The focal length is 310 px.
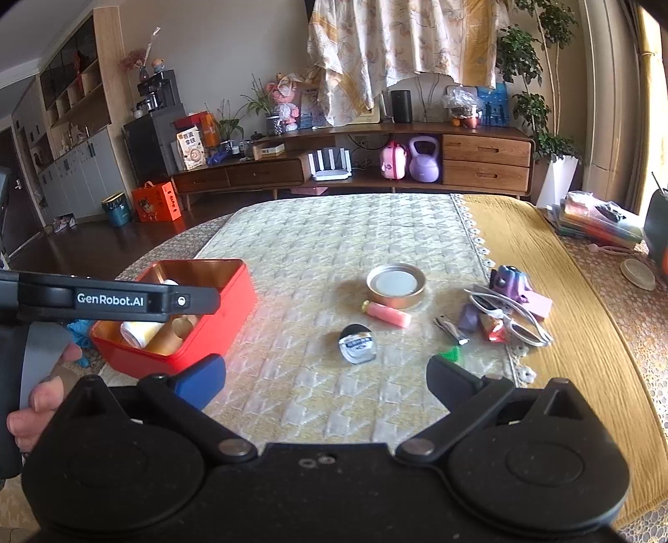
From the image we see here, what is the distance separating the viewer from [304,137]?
1.706 metres

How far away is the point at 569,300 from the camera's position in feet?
1.095

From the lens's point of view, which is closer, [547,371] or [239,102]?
[547,371]

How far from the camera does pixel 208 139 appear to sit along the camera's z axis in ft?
6.985

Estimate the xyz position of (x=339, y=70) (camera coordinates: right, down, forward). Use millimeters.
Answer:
(66, -1252, 1504)

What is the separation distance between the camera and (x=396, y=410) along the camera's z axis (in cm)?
26.4

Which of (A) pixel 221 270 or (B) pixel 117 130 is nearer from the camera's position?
(A) pixel 221 270

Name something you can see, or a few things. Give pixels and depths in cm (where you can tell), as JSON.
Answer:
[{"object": "label", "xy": [357, 343], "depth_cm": 32.0}, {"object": "tin", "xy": [217, 318]}, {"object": "pink cylinder", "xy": [388, 314], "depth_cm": 35.3}, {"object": "round gold lid", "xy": [395, 286], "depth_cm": 38.2}]

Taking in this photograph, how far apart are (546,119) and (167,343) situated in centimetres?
195.9

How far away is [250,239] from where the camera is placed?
0.598 meters

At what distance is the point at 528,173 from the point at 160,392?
5.918 ft

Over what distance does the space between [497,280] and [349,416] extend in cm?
22.9

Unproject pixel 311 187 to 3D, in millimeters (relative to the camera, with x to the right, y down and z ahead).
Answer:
(-114, -663, 2052)

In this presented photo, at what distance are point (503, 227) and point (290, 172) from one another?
5.119 ft

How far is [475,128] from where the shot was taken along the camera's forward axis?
1.431 m

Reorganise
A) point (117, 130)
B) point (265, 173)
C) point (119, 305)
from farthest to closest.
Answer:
point (117, 130) → point (265, 173) → point (119, 305)

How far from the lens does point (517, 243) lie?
461mm

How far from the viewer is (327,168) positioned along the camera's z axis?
6.292 feet
